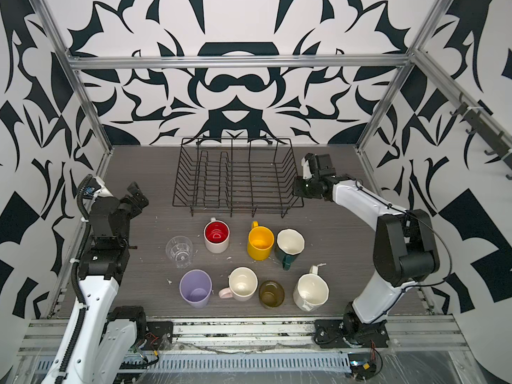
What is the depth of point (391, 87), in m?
1.03
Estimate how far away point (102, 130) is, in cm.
118.8
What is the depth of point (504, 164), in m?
0.61
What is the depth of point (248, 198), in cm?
104.1
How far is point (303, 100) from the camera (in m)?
1.10
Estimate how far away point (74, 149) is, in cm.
103.0
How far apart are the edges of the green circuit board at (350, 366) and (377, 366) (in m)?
0.07
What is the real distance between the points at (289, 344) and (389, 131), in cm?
87.3
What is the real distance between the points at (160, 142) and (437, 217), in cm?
109.2
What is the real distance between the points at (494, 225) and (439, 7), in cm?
65.0
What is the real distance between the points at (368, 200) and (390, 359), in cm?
47.9
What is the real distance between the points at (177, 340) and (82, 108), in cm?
91.7
